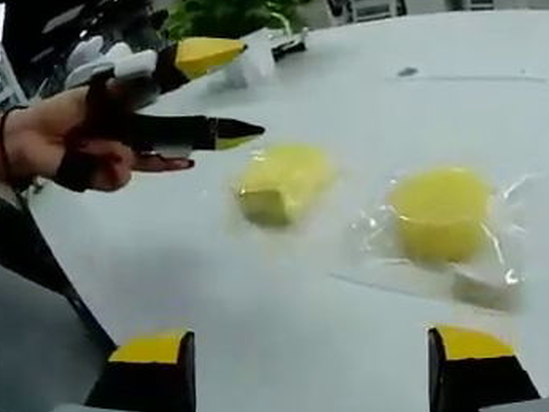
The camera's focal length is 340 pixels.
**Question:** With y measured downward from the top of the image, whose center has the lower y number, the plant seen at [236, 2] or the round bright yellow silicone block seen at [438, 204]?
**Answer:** the plant

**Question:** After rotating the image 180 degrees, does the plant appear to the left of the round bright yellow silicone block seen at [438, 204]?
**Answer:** no

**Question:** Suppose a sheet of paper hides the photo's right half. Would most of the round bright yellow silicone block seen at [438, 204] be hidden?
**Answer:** yes

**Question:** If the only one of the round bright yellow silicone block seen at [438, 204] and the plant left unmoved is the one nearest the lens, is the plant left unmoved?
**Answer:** no

